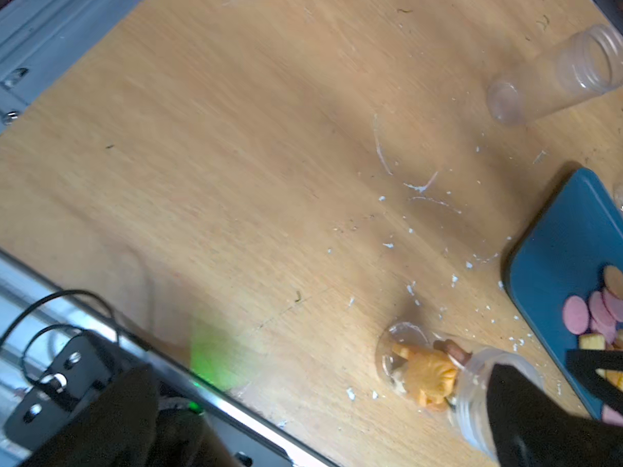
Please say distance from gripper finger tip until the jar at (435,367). 8.3 inches
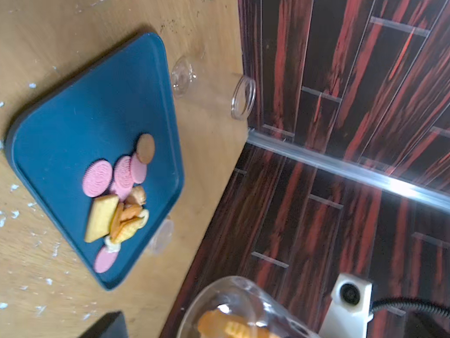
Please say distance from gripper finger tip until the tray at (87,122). 11.8 inches
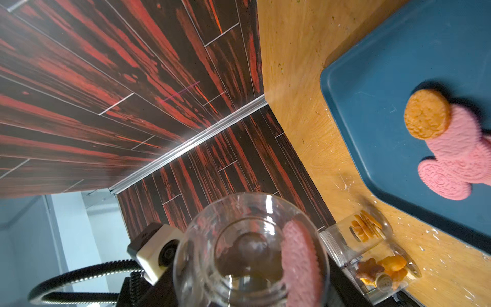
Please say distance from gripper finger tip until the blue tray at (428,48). 7.6 inches
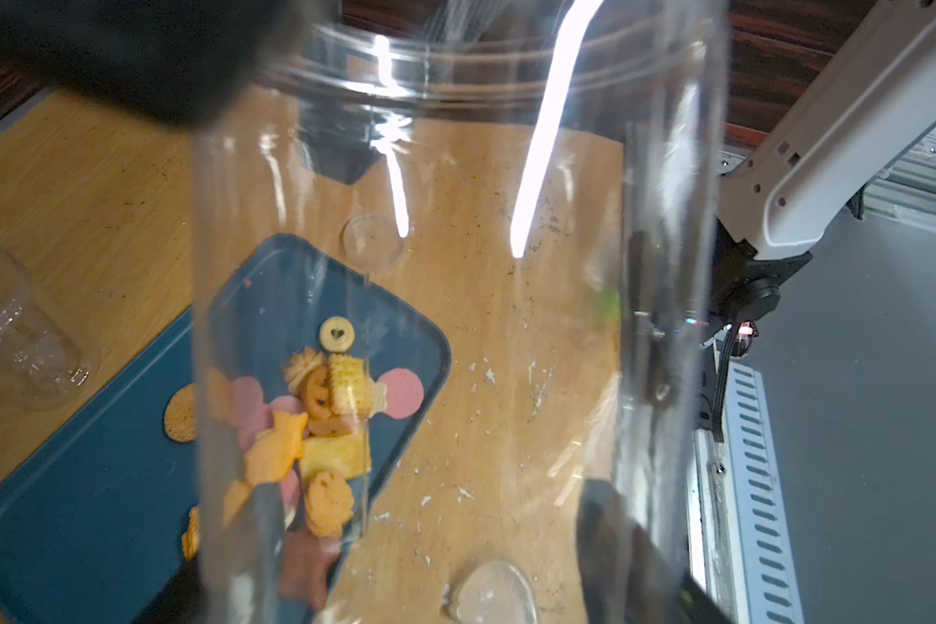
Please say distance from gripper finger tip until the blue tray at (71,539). 13.5 inches
